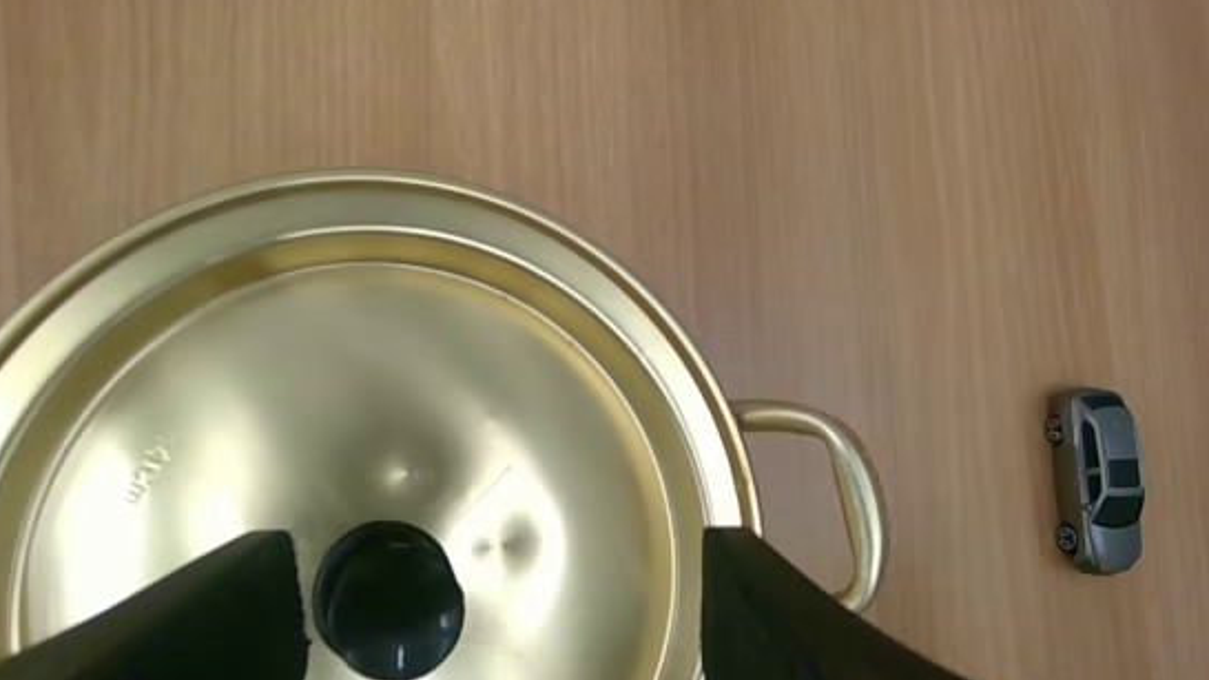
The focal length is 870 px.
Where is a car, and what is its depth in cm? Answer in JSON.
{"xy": [1092, 430], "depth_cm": 30.4}
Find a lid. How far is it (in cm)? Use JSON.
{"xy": [397, 371], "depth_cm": 17.8}
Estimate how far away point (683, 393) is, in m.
0.195
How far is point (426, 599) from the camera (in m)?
0.153
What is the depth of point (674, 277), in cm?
28.0
